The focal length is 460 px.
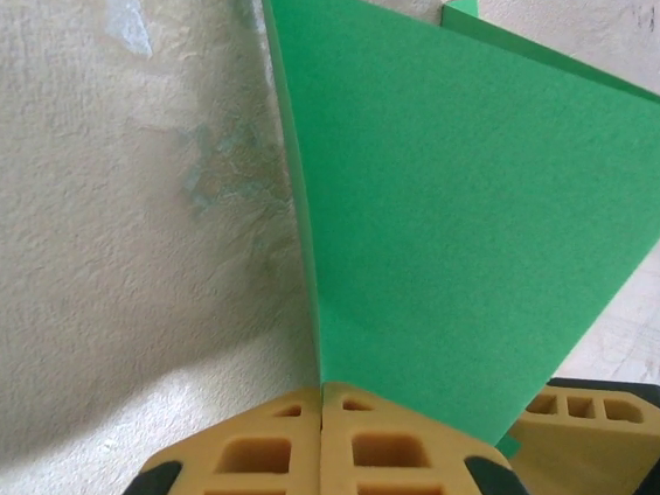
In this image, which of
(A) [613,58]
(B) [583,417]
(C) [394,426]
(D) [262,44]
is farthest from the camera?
(A) [613,58]

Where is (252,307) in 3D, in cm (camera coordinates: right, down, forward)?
(-1.8, 1.4, 10.9)

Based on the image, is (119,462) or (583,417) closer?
(119,462)

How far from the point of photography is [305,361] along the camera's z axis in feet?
0.409

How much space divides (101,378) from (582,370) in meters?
0.285

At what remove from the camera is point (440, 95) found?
0.091 metres

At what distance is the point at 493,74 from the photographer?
89 millimetres

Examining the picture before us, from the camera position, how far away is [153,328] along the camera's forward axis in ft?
0.306

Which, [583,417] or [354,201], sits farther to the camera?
[583,417]

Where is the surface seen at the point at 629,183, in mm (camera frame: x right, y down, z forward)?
(62, -13, 96)

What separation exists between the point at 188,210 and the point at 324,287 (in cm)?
3.5

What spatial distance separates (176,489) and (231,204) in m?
0.057

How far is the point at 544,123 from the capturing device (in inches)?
3.63

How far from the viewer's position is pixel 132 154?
82 millimetres

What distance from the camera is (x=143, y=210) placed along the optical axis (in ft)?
0.282

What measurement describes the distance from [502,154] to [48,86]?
0.085 m

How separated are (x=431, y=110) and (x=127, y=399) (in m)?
0.086

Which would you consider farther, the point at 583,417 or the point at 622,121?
the point at 583,417

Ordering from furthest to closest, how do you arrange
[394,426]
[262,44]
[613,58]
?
[613,58]
[262,44]
[394,426]

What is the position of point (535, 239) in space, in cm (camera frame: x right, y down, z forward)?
(4.5, -0.2, 10.0)

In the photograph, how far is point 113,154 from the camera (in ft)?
0.263

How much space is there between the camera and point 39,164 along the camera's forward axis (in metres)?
0.073

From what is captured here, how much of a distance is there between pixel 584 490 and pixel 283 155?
149 millimetres
